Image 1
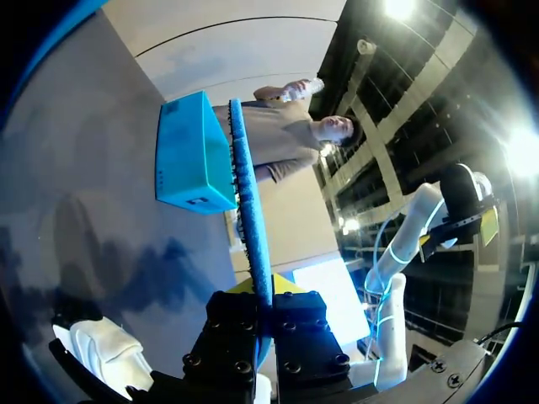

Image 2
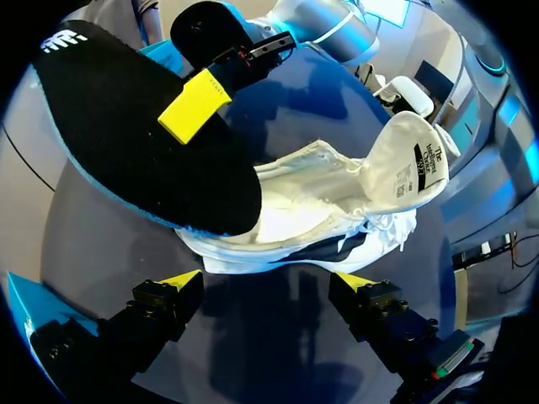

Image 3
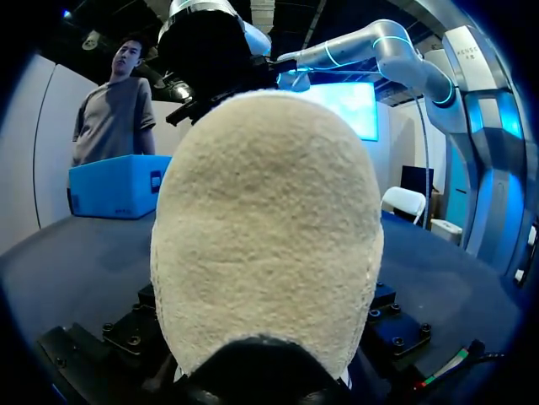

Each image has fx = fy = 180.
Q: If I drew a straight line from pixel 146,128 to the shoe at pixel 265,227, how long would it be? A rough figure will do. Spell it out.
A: three feet
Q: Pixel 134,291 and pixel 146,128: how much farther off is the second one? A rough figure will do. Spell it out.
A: two feet
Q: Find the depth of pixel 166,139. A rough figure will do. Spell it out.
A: seven feet
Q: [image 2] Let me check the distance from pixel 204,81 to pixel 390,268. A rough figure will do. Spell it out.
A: one foot
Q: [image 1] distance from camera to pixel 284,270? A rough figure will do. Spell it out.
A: seven feet
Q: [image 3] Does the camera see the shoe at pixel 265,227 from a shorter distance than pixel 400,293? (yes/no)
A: yes
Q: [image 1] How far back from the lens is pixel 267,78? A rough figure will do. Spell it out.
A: five feet
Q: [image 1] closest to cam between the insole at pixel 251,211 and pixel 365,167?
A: the insole at pixel 251,211
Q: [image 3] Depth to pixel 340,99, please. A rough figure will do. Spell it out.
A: five feet
